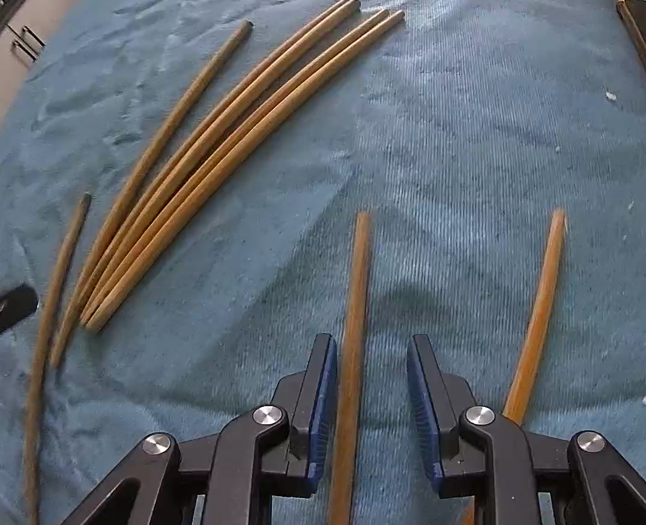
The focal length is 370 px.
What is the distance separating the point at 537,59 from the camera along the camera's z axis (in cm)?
14.3

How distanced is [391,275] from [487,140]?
0.072m

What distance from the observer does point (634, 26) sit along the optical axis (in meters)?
0.123

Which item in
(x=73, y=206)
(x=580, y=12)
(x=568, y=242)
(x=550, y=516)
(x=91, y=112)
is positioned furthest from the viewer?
(x=91, y=112)

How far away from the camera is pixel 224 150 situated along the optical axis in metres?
0.169

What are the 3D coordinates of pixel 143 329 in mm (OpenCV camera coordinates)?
(-87, 32, 161)

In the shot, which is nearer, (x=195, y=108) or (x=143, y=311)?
(x=143, y=311)

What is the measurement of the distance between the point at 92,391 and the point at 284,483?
153mm

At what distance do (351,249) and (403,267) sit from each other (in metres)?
0.022

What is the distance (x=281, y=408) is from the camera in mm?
81

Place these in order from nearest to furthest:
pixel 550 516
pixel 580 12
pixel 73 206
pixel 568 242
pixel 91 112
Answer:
pixel 550 516 → pixel 568 242 → pixel 580 12 → pixel 73 206 → pixel 91 112

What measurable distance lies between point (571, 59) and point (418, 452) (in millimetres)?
200

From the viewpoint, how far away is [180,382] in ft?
0.488

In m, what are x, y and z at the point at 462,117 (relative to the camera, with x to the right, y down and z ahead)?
(0.060, -0.064, 0.146)

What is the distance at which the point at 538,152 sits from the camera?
0.434 ft

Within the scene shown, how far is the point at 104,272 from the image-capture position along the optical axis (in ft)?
0.565

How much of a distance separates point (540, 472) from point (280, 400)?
0.064m

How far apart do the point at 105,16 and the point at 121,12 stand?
3.7cm

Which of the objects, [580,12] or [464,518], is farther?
[580,12]

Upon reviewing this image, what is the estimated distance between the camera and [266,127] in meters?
0.167

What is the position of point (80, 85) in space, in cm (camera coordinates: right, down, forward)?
(-22.5, -15.3, 25.2)

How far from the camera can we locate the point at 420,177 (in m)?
0.144

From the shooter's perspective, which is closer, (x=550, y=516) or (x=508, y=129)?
(x=550, y=516)
